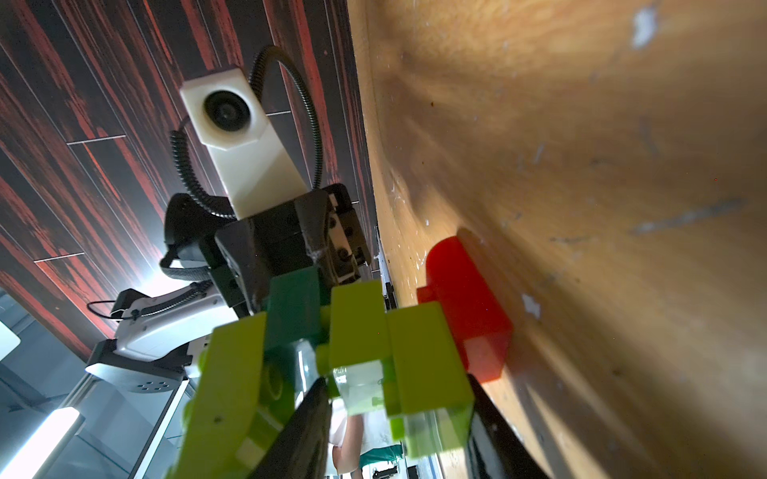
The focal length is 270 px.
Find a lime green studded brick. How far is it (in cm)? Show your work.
Pixel: (435, 404)
Endpoints: (396, 385), (464, 370)
Apparent size = √((464 − 396)² + (385 − 370)²) = 70 px
Actual size ≈ 1.9 cm
Distance from the camera = focal length × actual size / apparent size = 270 × 1.9 / 70 = 7.3 cm
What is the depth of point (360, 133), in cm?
67.4
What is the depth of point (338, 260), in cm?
16.0
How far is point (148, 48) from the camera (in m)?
0.527
